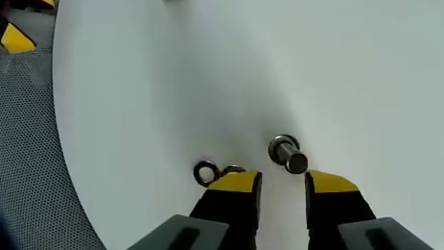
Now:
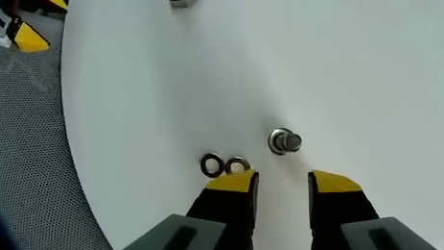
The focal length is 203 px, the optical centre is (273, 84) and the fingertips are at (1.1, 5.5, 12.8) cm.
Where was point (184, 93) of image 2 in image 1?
[177, 92]
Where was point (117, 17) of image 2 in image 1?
[108, 10]
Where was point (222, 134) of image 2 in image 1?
[218, 138]
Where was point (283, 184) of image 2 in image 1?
[284, 191]
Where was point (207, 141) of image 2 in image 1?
[204, 145]
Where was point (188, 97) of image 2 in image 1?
[181, 97]
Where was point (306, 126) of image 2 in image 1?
[311, 128]
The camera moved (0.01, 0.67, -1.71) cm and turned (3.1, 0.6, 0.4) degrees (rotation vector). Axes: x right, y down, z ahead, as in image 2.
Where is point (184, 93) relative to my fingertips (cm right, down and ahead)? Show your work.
Match in image 1: (177, 92)
Lens distortion: small
Without the rotation = (177, 92) rotated by (-3.1, -0.6, -0.4) degrees = (174, 104)
Parallax in y = 104 − 93 = 11 px
Pixels from centre = 104 − 84 = 20 px
Depth = (focal length × move down − pixels from centre × move ahead) / parallax = (203 × 0.67 − 20 × (-1.71)) / 11 = (136.01 − (-34.2)) / 11 = 170.21 / 11 = 15.5 cm
Right of the camera ≈ -7.3 cm
Down from the camera ≈ 0.8 cm
Offset = (right, down, depth) − fingertips = (-7.3, 0.8, 15.5) − (1.1, 5.5, 12.8) = (-8.4, -4.7, 2.7) cm
Between the fingers? no
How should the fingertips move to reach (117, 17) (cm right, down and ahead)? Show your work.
Match in image 1: (108, 10)
Lens distortion: too large to triangulate
Depth ≈ 17.3 cm
Right of the camera ≈ -18.0 cm
Down from the camera ≈ -7.6 cm
Offset = (right, down, depth) − fingertips = (-18.0, -7.6, 17.3) − (1.1, 5.5, 12.8) = (-19.1, -13.1, 4.5) cm
Between the fingers? no
